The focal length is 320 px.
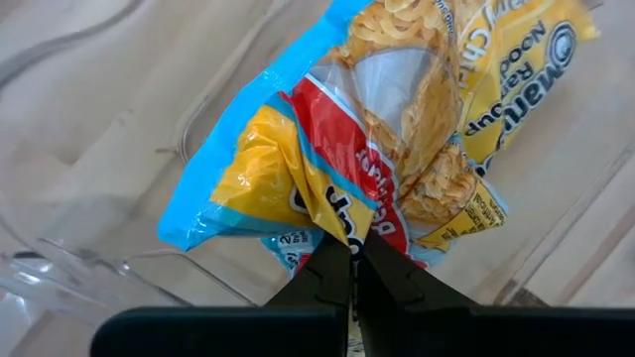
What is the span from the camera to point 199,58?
177 mm

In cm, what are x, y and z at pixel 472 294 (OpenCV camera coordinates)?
(10.3, 7.6, 21.6)

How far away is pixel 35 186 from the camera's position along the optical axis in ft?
0.572

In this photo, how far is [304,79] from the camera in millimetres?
91

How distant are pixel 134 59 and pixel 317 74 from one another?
0.135m

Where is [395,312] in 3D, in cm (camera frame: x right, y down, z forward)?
(1.4, 2.5, 6.0)

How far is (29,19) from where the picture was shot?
0.539 ft

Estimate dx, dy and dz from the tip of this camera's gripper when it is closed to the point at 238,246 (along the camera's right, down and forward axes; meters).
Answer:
(-0.059, 0.020, 0.083)

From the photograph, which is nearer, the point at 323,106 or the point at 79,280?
the point at 323,106

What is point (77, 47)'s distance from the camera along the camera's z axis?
16.9cm

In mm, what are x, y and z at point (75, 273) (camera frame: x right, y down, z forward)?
(-140, 53, 182)

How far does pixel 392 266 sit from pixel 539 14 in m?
0.151

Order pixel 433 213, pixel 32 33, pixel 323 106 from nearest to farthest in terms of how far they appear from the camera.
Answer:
pixel 323 106
pixel 433 213
pixel 32 33

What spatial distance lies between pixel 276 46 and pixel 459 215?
0.134m

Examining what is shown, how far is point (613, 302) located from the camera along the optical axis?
0.231m

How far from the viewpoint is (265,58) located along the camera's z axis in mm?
181

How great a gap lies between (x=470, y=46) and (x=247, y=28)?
4.58 inches

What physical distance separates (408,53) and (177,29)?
14.3 cm

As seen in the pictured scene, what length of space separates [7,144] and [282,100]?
6.92 inches

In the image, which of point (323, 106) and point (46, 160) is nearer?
point (323, 106)

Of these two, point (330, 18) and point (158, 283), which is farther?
point (158, 283)

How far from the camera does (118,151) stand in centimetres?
17.8

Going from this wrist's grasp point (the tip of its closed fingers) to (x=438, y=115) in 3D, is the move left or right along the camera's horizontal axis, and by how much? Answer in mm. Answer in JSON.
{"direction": "right", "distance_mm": 24}

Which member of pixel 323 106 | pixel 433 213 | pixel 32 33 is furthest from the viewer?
pixel 32 33

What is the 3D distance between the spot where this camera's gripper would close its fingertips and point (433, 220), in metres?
0.031

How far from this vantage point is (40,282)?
0.181 m

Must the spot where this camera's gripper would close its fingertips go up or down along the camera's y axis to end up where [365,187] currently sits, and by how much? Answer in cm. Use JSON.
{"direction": "up", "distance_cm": 1.7}
